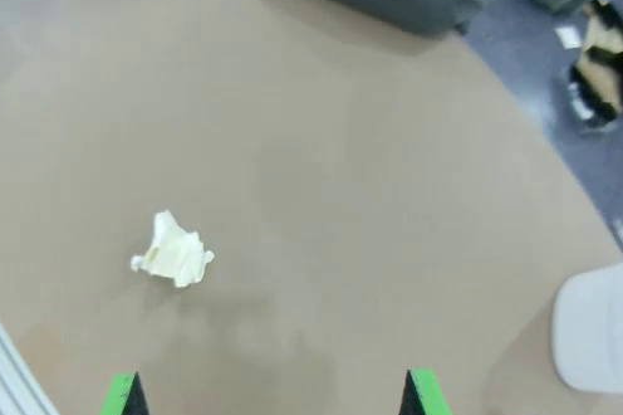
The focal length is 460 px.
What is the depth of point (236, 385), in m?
0.383
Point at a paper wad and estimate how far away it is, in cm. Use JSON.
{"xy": [172, 253], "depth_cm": 38.6}
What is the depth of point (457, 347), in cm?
41.0
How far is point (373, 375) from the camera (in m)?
0.397
